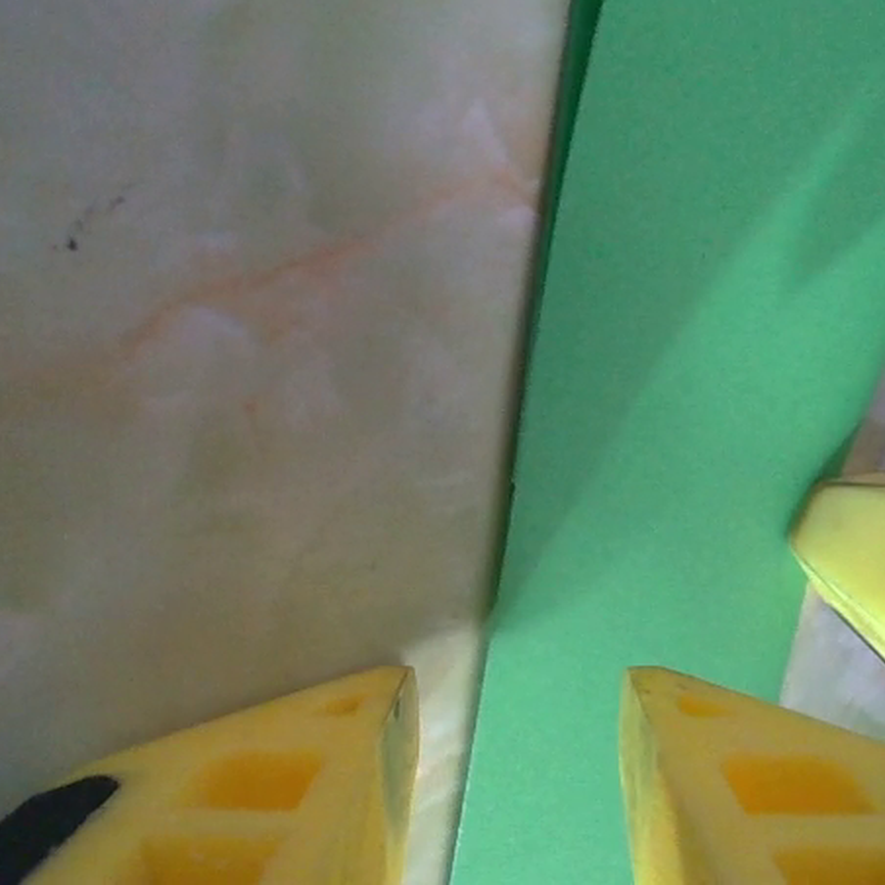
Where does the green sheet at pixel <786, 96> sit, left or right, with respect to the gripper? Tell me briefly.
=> Relative to my fingers, the green sheet at pixel <786, 96> is on my right.
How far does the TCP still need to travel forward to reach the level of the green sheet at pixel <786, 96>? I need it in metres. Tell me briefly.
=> The approach-axis offset between the TCP and the green sheet at pixel <786, 96> is 0.045 metres.
